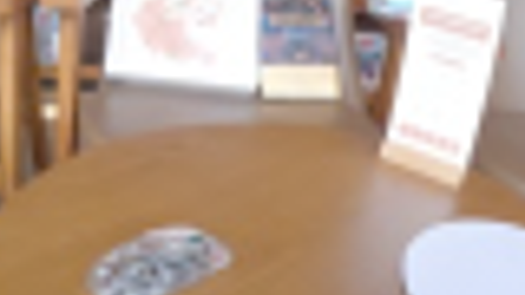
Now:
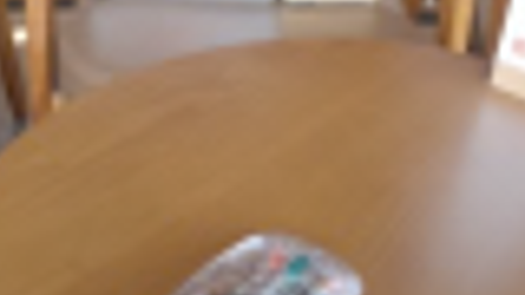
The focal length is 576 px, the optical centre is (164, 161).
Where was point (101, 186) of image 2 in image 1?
[95, 198]
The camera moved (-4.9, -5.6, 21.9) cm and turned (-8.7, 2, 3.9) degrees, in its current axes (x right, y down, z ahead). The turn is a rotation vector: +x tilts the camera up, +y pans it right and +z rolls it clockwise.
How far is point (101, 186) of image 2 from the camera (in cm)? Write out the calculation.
Match in image 1: (95, 198)
Lens distortion: small
Corrected for the turn = (95, 198) rotated by (8.7, -2, -3.9) degrees = (74, 116)
Shift in y = 116 − 186 = -70 px
Pixels from centre = 116 − 161 = -45 px
Depth = (focal length × move down − pixels from centre × move ahead) ÷ shift = (576 × (-5.6) − (-45) × 21.9) ÷ (-70) = (-3225.6 − (-985.5)) ÷ (-70) = -2240.1 ÷ (-70) = 32.0 cm
